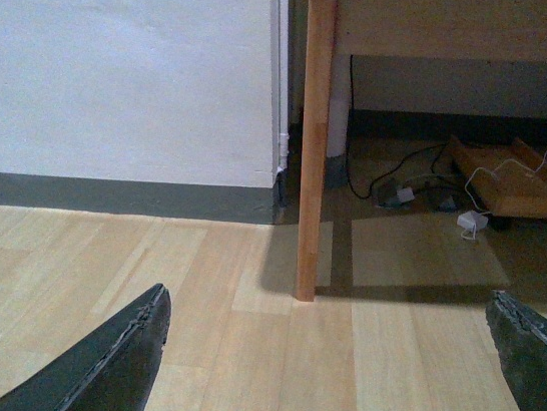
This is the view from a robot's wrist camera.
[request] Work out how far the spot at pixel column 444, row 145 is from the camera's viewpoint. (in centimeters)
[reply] about 154.6 cm
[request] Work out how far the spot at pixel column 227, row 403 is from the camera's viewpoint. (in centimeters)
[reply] about 63.2 cm
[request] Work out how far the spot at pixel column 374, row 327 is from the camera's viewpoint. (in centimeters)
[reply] about 76.1 cm
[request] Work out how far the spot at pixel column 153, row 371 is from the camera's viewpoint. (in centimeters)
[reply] about 9.2 cm
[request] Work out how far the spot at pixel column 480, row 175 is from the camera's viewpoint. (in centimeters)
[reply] about 113.8 cm
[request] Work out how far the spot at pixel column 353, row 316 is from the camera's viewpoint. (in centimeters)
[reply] about 78.9 cm
